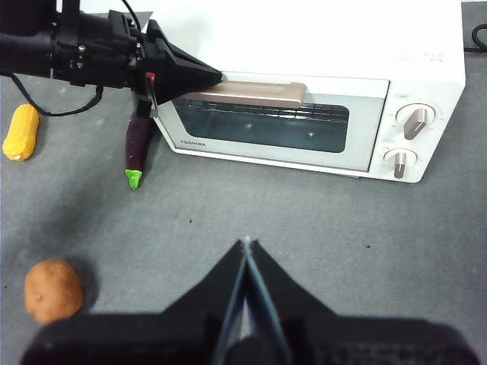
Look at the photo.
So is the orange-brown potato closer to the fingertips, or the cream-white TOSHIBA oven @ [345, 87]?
cream-white TOSHIBA oven
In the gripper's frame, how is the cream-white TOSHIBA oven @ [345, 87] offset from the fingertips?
right: 3.8 inches, up: 1.4 inches, forward: 10.0 inches
